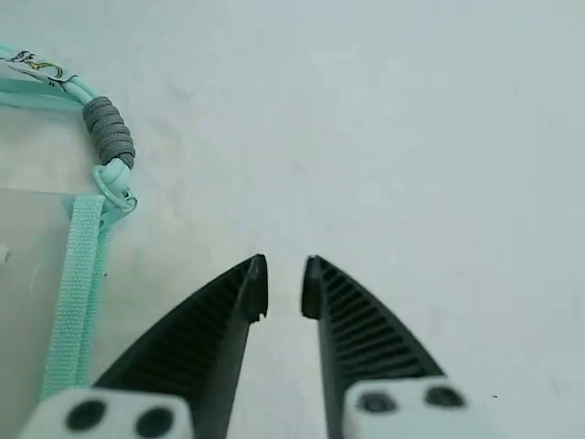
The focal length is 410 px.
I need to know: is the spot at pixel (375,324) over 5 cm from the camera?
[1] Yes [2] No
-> [1] Yes
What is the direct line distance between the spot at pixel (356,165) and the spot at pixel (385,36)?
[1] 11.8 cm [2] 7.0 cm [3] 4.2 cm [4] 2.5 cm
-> [1] 11.8 cm
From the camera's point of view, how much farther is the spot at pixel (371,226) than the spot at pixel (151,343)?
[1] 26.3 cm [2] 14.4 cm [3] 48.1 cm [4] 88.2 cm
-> [2] 14.4 cm
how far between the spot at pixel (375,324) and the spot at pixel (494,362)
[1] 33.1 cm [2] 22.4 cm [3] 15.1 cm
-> [3] 15.1 cm
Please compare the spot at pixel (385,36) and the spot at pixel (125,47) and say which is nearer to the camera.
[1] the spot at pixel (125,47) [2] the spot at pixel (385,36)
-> [1] the spot at pixel (125,47)
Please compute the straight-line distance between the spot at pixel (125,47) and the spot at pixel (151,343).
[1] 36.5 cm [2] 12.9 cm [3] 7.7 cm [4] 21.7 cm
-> [4] 21.7 cm
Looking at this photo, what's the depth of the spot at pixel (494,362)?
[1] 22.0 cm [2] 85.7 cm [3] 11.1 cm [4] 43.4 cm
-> [1] 22.0 cm
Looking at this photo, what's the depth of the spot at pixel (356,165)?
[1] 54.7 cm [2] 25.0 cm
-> [2] 25.0 cm
